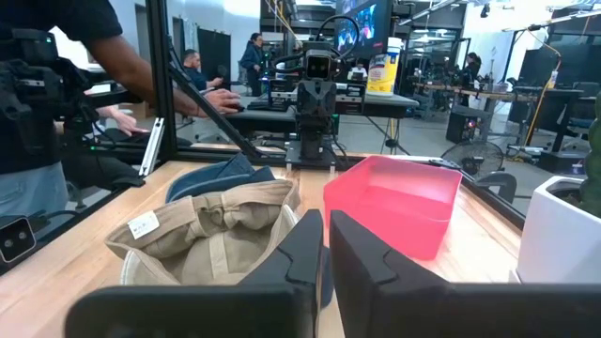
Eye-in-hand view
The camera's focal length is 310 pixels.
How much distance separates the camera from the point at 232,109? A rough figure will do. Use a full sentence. The camera's distance to the point at 232,109 comes out to 1142mm.
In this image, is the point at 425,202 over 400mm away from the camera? Yes.
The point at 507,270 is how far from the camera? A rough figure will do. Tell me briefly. The point at 507,270 is at a depth of 410mm.
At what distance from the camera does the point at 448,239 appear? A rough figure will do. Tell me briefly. Measured from the camera, the point at 448,239 is 480mm away.
